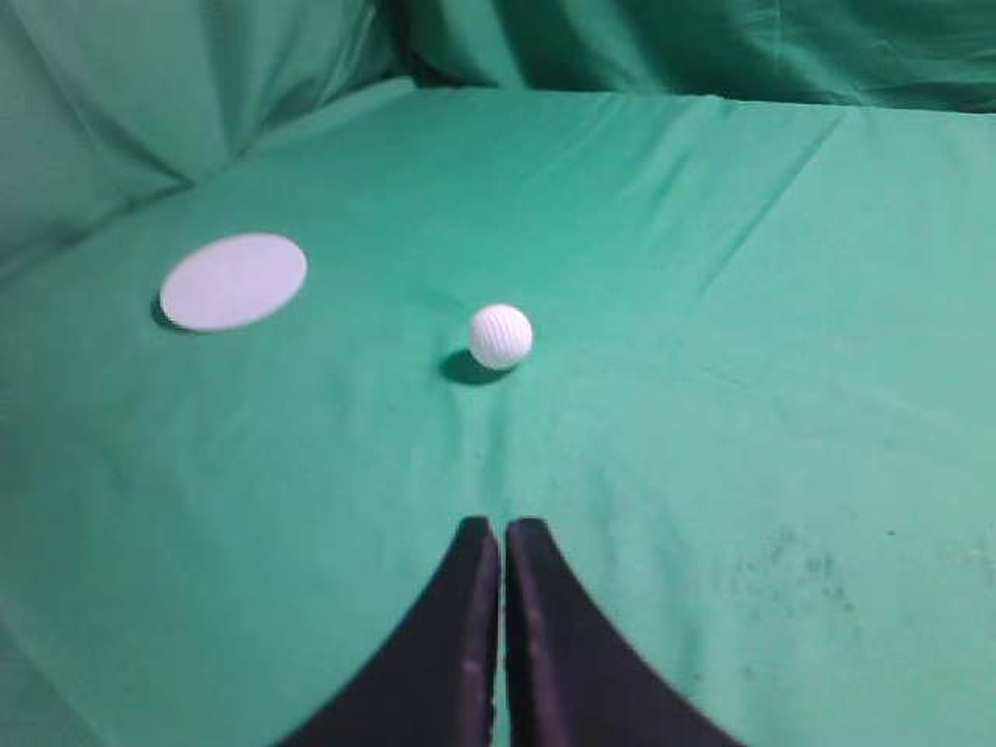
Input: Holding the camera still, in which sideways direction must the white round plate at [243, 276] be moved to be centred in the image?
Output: Right
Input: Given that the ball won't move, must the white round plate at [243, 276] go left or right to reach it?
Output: Right
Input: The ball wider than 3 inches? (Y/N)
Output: N
